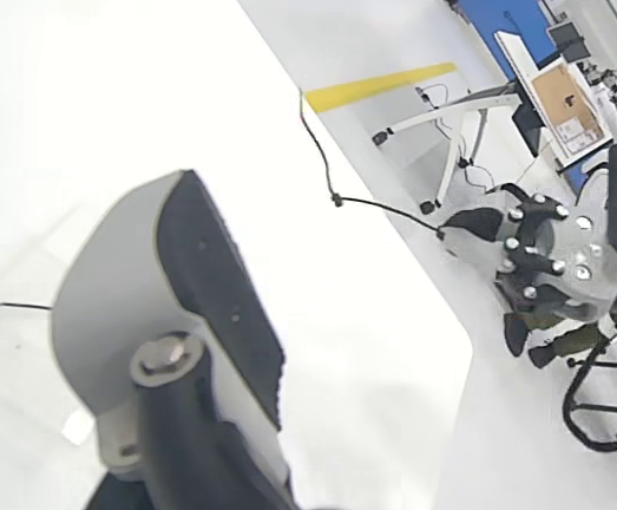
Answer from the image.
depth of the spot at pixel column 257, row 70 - 706 millimeters
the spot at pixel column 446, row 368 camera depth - 694 millimeters
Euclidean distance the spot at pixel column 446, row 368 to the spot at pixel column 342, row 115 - 1976 millimeters
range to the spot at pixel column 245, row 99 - 656 millimeters
